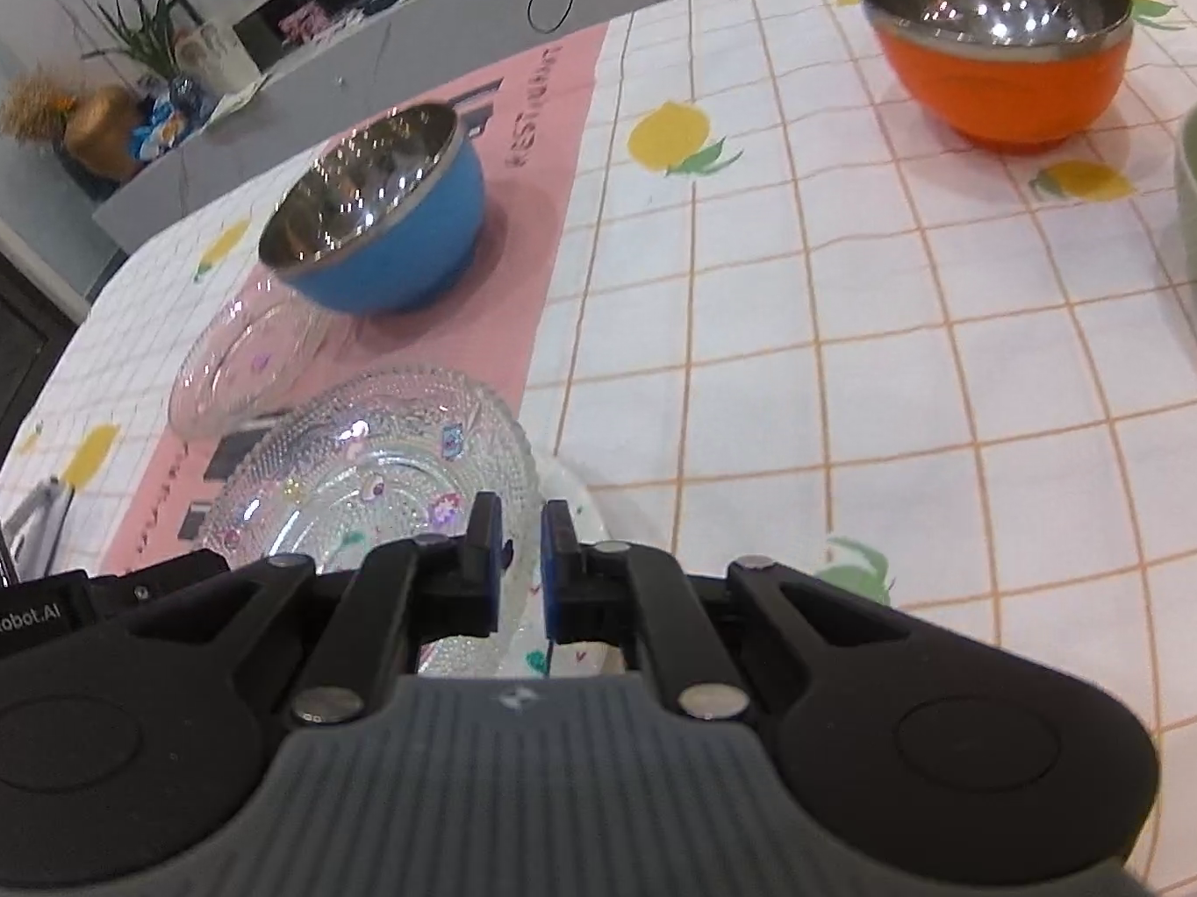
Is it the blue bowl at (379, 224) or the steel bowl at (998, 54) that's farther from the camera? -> Looks like the blue bowl.
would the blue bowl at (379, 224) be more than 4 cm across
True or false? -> True
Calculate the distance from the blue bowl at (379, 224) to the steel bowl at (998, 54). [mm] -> 252 mm or so.
